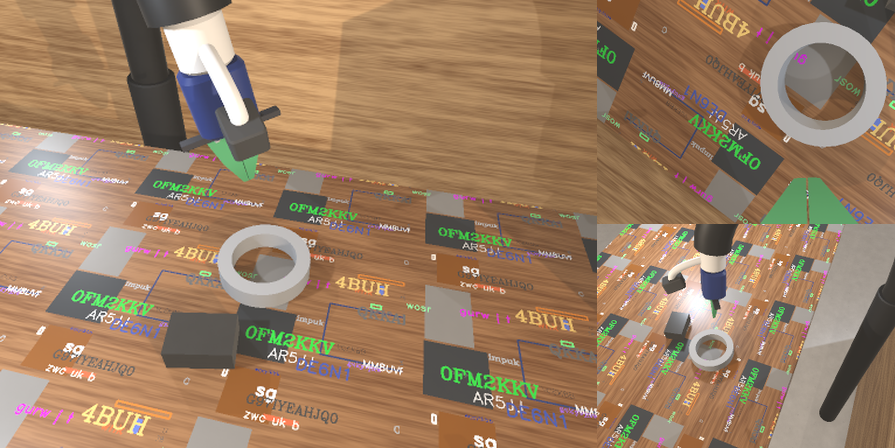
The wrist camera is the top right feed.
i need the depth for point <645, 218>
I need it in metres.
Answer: 0.600
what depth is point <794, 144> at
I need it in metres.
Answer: 0.238
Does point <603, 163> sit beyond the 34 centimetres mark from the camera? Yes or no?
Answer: yes
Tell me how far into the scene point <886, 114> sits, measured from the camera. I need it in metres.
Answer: 0.189
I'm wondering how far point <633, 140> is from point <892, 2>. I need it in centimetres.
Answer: 32.2
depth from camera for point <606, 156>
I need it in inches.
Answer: 26.8
